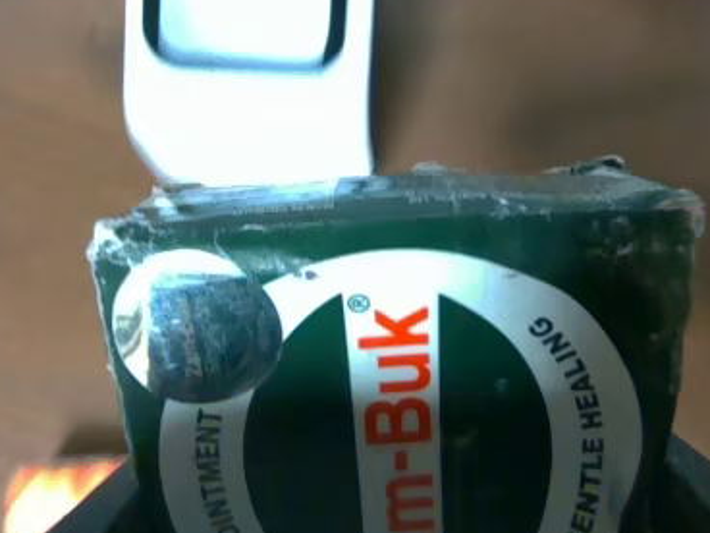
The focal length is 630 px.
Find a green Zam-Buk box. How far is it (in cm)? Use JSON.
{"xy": [396, 338], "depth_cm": 6.7}
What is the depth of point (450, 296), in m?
0.07
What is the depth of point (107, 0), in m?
0.29
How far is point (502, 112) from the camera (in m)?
0.26
